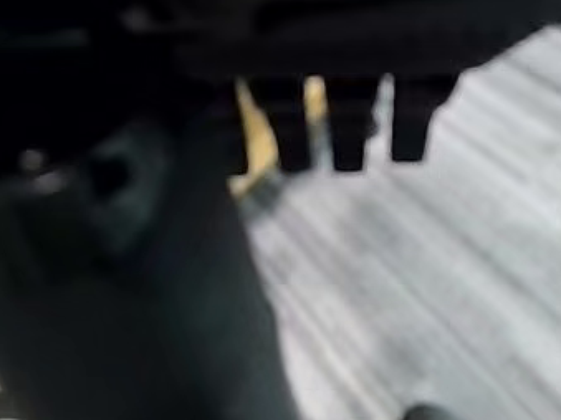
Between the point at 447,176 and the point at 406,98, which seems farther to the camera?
the point at 447,176

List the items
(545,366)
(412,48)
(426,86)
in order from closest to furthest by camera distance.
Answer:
(412,48), (426,86), (545,366)

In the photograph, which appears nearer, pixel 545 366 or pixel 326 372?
pixel 545 366

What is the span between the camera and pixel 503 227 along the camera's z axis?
536 mm

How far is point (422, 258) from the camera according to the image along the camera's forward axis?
1.858 ft

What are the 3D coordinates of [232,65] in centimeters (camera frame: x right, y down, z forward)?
(-0.6, -1.9, 6.6)

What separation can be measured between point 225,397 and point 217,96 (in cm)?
4.5

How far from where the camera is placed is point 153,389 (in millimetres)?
73

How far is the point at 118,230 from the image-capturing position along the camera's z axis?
63 mm

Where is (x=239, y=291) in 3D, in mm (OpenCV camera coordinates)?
(-6, 12, 78)

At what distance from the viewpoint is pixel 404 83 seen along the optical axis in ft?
0.30

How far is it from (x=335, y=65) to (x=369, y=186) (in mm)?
572

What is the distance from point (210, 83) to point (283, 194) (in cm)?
60.9

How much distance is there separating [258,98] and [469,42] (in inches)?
1.69

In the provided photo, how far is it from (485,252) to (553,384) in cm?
14.3

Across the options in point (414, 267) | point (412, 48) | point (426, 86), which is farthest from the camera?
point (414, 267)

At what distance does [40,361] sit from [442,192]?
55.9 cm

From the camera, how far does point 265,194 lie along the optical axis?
694 mm

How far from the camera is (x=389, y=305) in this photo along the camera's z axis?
0.57 metres

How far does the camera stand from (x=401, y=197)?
0.60 meters

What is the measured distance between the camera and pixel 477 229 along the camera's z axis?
54.9 cm

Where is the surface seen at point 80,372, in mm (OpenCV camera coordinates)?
(-26, 21, 71)

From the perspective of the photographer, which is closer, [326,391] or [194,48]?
[194,48]
